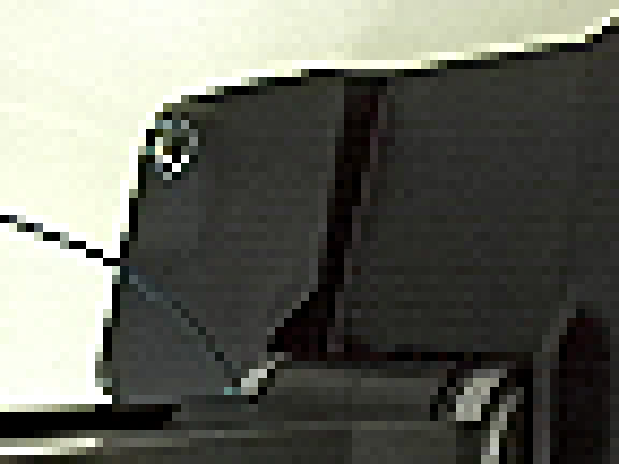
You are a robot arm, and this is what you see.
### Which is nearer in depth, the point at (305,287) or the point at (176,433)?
The point at (176,433).

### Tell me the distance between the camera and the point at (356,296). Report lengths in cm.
Approximately 59.7 centimetres.

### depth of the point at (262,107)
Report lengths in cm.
Approximately 66.9 centimetres.

